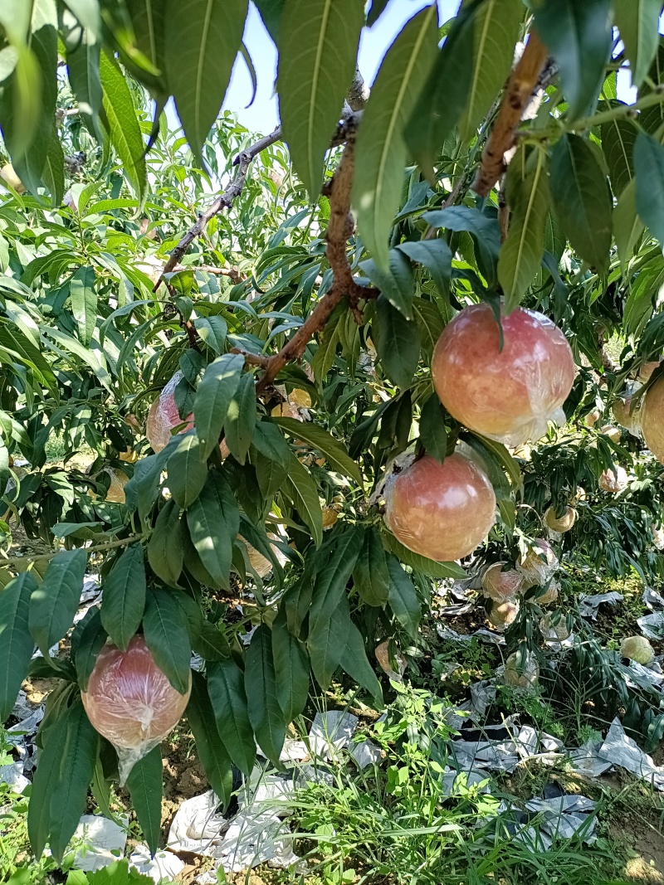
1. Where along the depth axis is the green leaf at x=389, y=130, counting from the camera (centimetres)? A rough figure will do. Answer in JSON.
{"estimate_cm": 34}
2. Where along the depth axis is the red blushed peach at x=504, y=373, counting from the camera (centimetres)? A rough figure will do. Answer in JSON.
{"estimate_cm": 50}
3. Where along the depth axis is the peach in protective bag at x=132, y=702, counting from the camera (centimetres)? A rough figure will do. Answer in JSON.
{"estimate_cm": 59}
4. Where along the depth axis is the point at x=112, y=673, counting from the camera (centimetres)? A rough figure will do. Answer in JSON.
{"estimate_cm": 60}
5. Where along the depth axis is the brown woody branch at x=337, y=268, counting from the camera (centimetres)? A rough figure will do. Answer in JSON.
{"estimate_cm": 54}
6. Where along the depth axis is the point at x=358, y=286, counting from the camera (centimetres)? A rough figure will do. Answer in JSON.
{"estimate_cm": 56}
